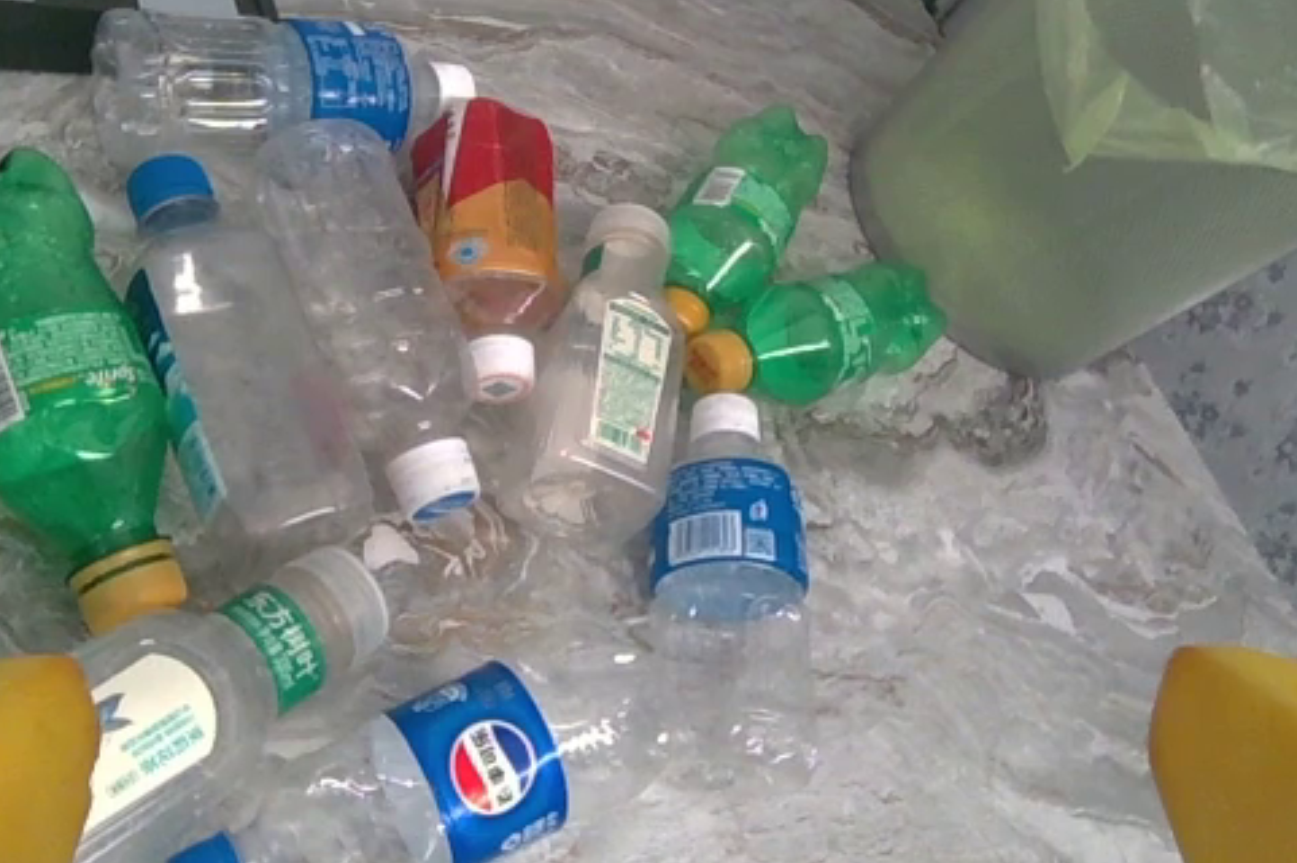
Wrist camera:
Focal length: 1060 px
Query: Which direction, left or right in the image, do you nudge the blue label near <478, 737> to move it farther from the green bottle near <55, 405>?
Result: right
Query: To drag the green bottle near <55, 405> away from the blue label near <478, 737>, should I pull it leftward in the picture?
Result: yes
